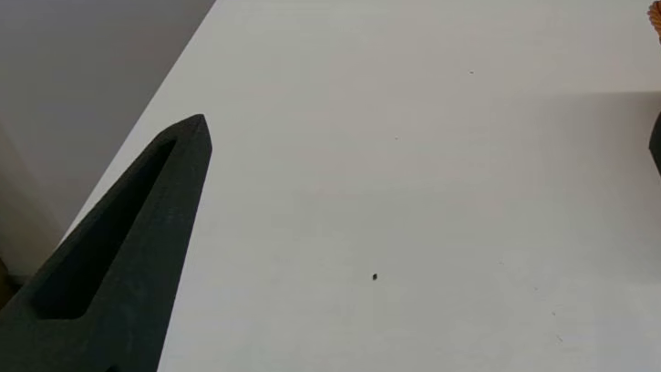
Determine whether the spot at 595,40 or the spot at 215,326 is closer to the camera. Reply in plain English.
The closer one is the spot at 215,326.
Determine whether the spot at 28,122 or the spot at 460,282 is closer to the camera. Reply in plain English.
The closer one is the spot at 460,282.
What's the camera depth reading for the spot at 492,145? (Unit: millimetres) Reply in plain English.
454 mm.
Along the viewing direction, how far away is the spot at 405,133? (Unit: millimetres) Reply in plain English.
The spot at 405,133 sits about 476 mm away.
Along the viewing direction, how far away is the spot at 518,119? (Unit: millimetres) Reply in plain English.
I'd estimate 474 mm.
